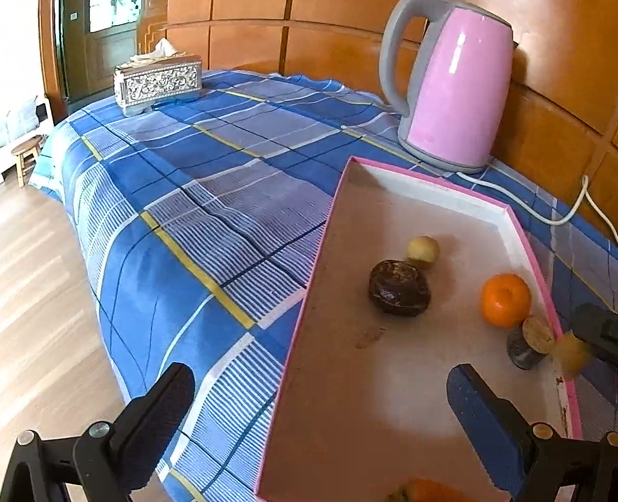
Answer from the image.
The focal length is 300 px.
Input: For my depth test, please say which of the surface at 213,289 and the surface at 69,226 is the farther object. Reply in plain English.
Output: Between the surface at 213,289 and the surface at 69,226, the greater distance from the camera belongs to the surface at 69,226.
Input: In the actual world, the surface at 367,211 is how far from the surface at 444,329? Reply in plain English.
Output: From the surface at 367,211 to the surface at 444,329 it is 13.5 centimetres.
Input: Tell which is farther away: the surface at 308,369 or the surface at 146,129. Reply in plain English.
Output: Between the surface at 308,369 and the surface at 146,129, the one lying at greater depth is the surface at 146,129.
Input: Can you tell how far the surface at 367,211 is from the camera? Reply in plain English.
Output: From the lens, the surface at 367,211 is about 28.3 centimetres away.
